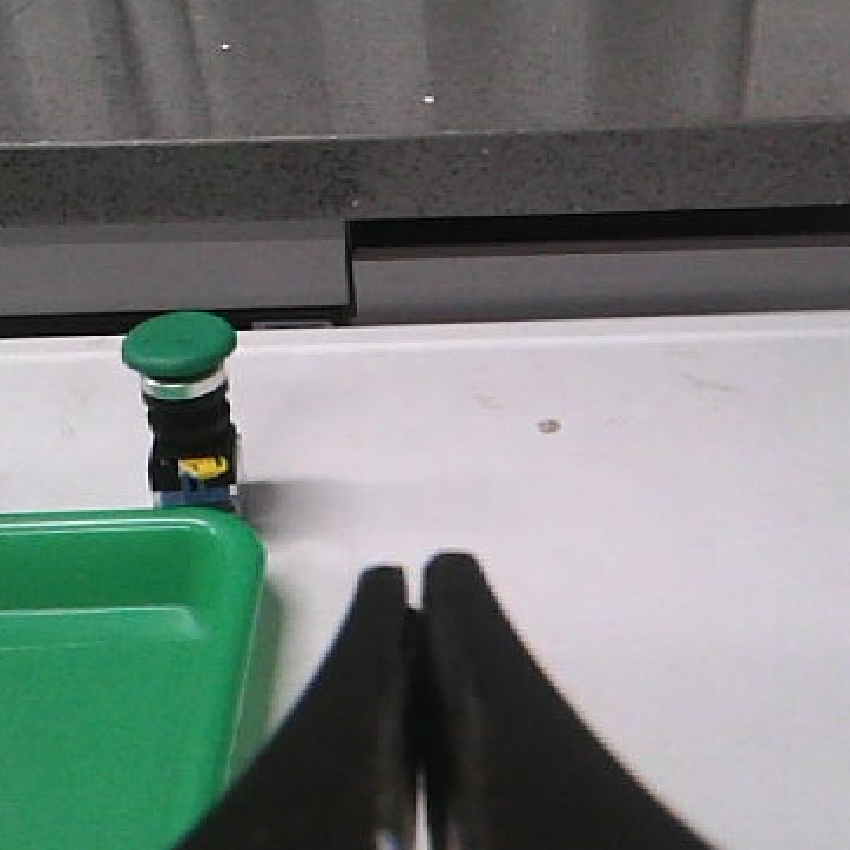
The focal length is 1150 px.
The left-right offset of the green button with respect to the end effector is 8.3 cm left.
